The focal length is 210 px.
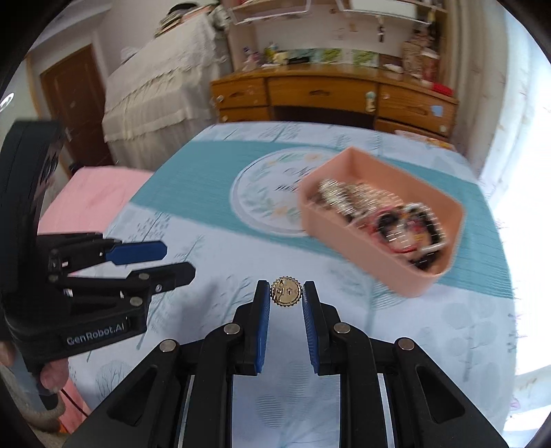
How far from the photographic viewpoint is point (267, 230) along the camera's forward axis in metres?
0.248

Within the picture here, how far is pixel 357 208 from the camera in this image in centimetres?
21.7

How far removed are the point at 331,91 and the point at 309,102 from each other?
118 mm

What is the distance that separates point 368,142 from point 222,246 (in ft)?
1.089

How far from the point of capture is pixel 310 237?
0.767 feet

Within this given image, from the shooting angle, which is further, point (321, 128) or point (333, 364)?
point (321, 128)

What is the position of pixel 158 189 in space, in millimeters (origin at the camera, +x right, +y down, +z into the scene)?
(-242, -92, 346)

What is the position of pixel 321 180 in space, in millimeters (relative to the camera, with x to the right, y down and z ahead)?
(45, -68, 246)

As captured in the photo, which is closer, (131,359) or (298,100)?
(131,359)

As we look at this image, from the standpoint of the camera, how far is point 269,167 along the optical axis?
33.1cm

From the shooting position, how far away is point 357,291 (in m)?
0.188

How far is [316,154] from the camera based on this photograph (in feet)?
1.129

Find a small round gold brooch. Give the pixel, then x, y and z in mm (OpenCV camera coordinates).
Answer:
[286, 291], at (1, 31, 118)

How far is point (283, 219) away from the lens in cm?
25.5

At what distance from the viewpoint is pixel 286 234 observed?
24.0 cm

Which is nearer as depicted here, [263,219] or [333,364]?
[333,364]

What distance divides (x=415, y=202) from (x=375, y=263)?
12.4 cm

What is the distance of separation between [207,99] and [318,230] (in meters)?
1.207
